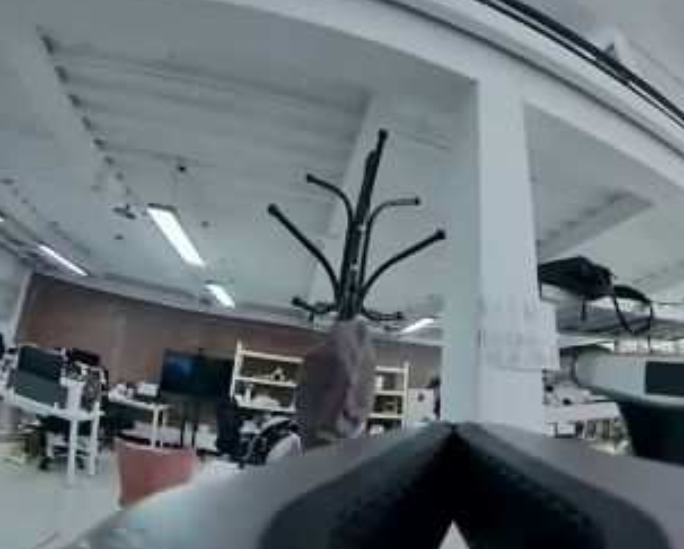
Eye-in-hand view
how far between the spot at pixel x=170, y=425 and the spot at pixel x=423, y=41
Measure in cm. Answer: About 532.6 cm
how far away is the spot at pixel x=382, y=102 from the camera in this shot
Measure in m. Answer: About 1.427 m
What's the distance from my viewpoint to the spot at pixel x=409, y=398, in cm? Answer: About 476.1 cm
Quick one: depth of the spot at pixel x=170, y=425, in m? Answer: About 4.609 m
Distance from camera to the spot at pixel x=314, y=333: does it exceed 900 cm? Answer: No
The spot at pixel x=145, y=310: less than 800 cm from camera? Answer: Yes
